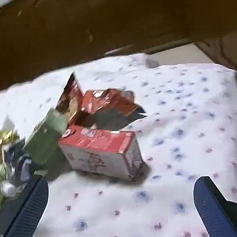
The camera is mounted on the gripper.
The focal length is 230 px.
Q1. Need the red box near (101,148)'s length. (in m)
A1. 0.092 metres

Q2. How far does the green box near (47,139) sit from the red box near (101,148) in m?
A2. 0.073 metres

